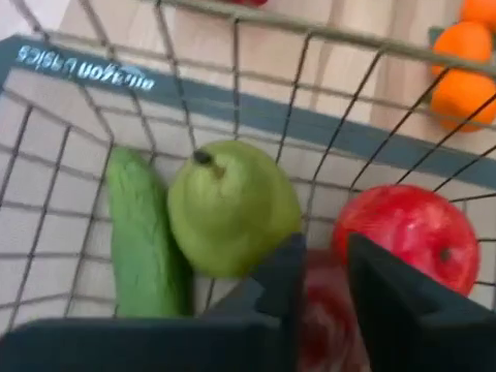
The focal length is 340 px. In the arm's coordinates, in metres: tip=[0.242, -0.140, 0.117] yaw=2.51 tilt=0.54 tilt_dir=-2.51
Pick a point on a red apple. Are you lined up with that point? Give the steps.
Red apple: pixel (407, 218)
Spot straight below the gripper: (277, 246)
Error right in the image: about 0.056 m
Error up in the image: about 0.014 m
Image right, in the arm's axes = (cos(yaw), sin(yaw)) = (cos(2.51), sin(2.51)) = (-0.807, 0.590)
Image up, in the arm's axes = (-sin(yaw), cos(yaw)) = (-0.590, -0.807)
Move = error right * image right + error up * image up = 0.056 * (-0.807, 0.590) + 0.014 * (-0.590, -0.807) = (-0.053, 0.022) m
New position = tip + move = (0.242, -0.140) + (-0.053, 0.022) = (0.189, -0.118) m
Distance to move = sqrt((-0.053)^2 + 0.022^2) = 0.057 m
Lined up (within 0.02 m)? 0.057 >= 0.02, so no
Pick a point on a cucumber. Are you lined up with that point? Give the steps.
Cucumber: pixel (152, 269)
Spot straight below the gripper: (277, 246)
Error right in the image: about -0.073 m
Error up in the image: about -0.012 m
Image right, in the arm's axes = (cos(yaw), sin(yaw)) = (cos(2.51), sin(2.51)) = (-0.807, 0.590)
Image up, in the arm's axes = (-sin(yaw), cos(yaw)) = (-0.590, -0.807)
Move = error right * image right + error up * image up = -0.073 * (-0.807, 0.590) + (-0.012) * (-0.590, -0.807) = (0.066, -0.033) m
New position = tip + move = (0.242, -0.140) + (0.066, -0.033) = (0.308, -0.173) m
Distance to move = sqrt(0.066^2 + (-0.033)^2) = 0.074 m
Lined up (within 0.02 m)? 0.074 >= 0.02, so no
